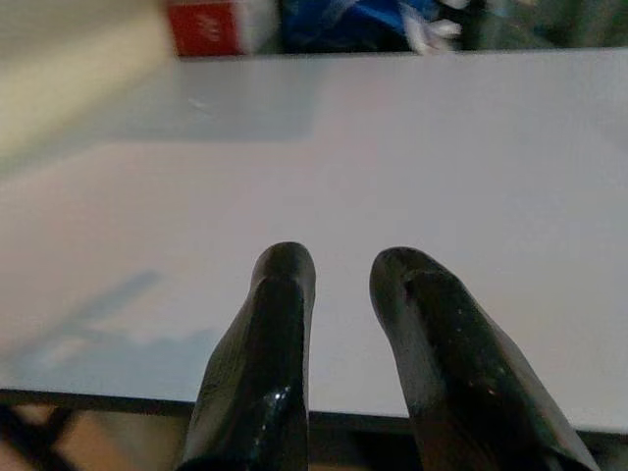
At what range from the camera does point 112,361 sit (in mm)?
220

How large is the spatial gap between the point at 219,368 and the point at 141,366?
0.182 m

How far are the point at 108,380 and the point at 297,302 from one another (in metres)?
0.189

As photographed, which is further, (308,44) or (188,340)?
(308,44)

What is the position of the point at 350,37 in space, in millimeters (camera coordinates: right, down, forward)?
(76, -396, 813)

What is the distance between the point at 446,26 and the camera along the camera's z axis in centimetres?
80.4

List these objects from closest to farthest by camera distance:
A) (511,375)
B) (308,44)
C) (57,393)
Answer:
(511,375)
(57,393)
(308,44)

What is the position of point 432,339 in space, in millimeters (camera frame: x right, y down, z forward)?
(19, 18, 65)

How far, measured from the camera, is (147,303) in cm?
25.1

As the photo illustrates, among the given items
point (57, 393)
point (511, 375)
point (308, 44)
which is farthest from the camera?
point (308, 44)

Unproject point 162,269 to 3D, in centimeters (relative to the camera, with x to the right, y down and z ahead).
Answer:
(-10.4, 2.6, 27.3)

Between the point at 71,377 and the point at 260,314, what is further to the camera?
the point at 71,377

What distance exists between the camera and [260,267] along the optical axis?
0.285 ft

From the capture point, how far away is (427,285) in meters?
0.074

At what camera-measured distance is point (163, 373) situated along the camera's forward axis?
212 mm

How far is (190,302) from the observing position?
0.249 meters

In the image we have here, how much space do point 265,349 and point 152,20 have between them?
922mm

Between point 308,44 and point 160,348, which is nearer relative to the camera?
point 160,348

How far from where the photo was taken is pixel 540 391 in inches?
2.32

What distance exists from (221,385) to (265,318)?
12 millimetres

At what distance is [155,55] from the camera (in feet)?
2.665

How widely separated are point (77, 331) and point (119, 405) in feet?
0.192
